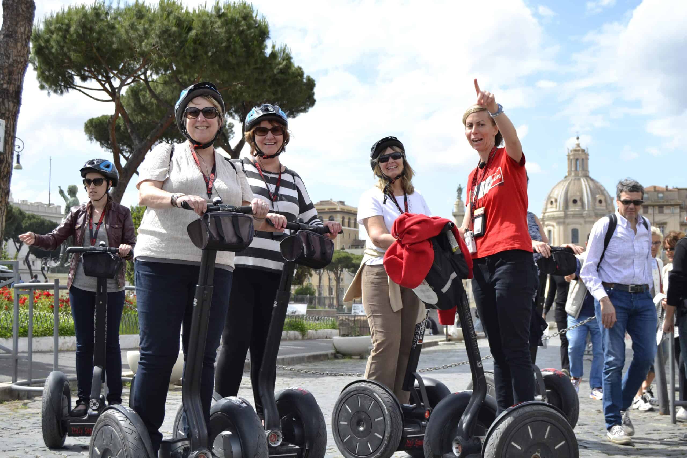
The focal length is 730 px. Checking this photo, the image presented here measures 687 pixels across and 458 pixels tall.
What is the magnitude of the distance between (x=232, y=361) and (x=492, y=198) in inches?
61.0

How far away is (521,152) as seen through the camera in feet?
11.7

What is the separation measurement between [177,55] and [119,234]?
1452 centimetres

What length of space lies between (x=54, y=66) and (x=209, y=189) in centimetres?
1842

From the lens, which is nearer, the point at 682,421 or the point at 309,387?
the point at 682,421

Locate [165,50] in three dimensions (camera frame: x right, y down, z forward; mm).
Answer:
(-4560, -4577, 18688)

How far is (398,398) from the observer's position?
4316 millimetres

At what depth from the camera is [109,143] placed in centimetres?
2628

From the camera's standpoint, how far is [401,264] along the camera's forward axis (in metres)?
3.38

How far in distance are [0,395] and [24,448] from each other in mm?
2574

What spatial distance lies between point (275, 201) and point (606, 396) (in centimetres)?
275

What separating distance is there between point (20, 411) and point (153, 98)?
16.9 metres

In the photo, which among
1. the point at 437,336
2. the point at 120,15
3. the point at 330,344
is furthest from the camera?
the point at 437,336

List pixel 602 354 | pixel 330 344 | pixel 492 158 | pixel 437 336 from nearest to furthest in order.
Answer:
pixel 492 158, pixel 602 354, pixel 330 344, pixel 437 336

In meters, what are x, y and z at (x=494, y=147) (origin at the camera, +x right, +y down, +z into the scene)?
(0.78, -0.42, 3.77)

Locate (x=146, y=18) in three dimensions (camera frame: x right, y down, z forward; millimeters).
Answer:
(-5152, -5499, 19047)

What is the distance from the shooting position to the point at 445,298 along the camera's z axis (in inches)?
133

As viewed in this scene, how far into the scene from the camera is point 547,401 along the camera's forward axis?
14.3 ft

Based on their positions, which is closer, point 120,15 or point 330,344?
point 330,344

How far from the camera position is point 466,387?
26.8ft

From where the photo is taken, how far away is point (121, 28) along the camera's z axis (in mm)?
18891

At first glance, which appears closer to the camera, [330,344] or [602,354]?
[602,354]

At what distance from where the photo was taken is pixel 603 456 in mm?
4406
